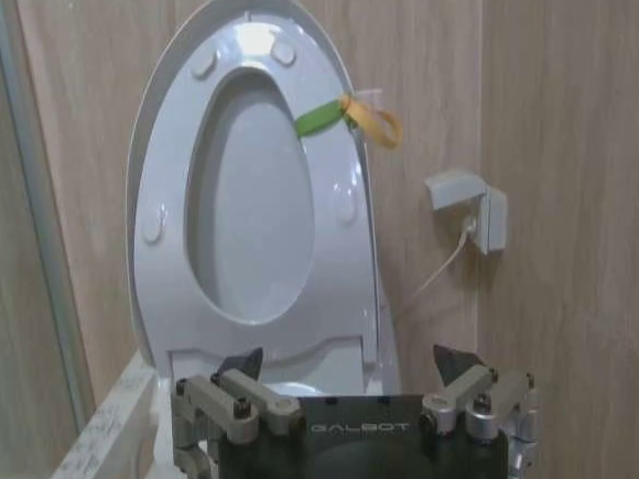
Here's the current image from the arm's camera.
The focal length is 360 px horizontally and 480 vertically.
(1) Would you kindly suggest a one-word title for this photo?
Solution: Bathroom
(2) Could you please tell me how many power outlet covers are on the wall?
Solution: Just one
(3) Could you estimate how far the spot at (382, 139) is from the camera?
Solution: 513 mm
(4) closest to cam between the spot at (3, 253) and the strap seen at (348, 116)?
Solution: the strap seen at (348, 116)
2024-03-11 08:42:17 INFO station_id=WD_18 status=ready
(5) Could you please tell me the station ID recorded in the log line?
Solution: WD_18
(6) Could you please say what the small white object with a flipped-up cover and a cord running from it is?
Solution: It is a covered wall socket with a cord plugged into it.
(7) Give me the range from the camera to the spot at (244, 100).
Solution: 602 mm
